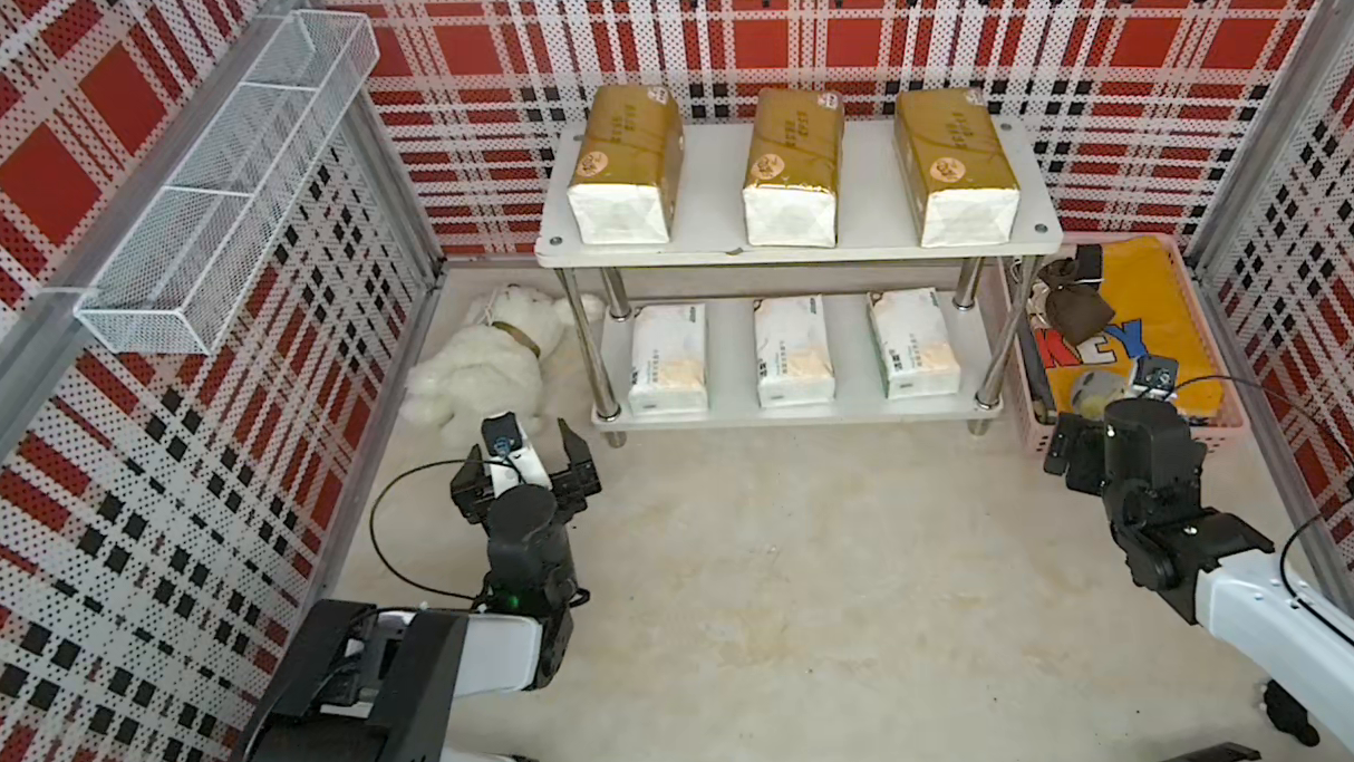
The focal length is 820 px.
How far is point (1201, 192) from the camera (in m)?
1.196
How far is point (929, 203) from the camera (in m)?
0.715
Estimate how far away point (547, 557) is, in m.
0.705
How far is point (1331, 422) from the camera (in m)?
1.002
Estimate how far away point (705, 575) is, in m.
0.939
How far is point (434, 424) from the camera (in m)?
1.019
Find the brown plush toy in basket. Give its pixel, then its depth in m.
(1076, 310), 1.044 m
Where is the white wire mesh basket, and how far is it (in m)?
(197, 240), 0.729 m
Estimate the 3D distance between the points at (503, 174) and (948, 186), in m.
0.722
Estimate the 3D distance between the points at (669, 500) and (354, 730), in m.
0.540
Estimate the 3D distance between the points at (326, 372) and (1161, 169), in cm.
115.5
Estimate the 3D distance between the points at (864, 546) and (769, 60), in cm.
60.9
